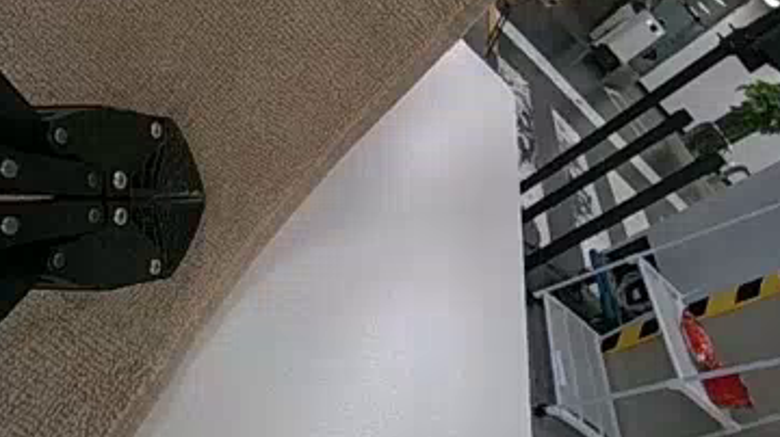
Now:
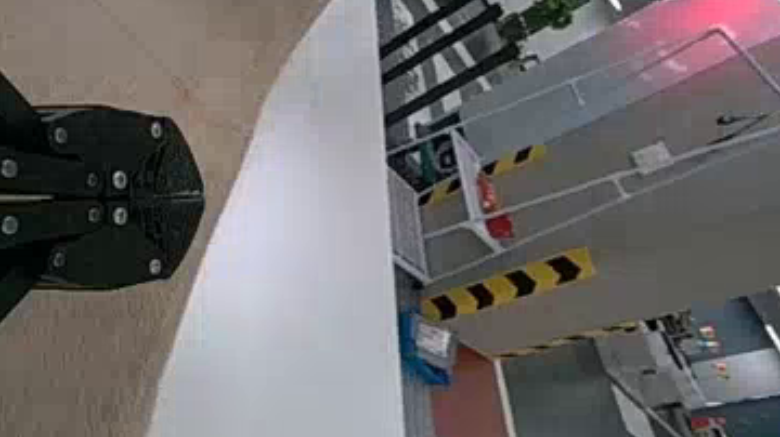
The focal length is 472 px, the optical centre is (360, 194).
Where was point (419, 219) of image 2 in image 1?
[604, 370]
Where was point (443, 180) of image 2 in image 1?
[632, 320]
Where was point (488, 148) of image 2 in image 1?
[693, 281]
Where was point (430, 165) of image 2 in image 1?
[612, 300]
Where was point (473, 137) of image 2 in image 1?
[667, 267]
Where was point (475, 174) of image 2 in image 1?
[678, 314]
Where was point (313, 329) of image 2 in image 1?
out of view
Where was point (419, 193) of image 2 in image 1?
[601, 335]
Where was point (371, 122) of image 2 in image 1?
[502, 265]
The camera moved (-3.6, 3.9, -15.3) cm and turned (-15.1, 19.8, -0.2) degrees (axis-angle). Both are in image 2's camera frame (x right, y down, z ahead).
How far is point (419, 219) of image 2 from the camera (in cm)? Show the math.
Same point in image 1: (604, 370)
Lens distortion: small
Corrected for the turn = (604, 370) rotated by (15.1, -19.8, 0.2) degrees = (414, 227)
Parallax in y = 227 - 219 = 8 px, too small to triangulate
Depth by eye: about 251.6 cm
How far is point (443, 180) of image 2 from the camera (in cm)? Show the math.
Same point in image 1: (632, 320)
Lens distortion: small
Corrected for the turn = (632, 320) rotated by (15.1, -19.8, 0.2) degrees = (439, 185)
Parallax in y = 185 - 180 = 5 px, too small to triangulate
Depth by eye: about 258.9 cm
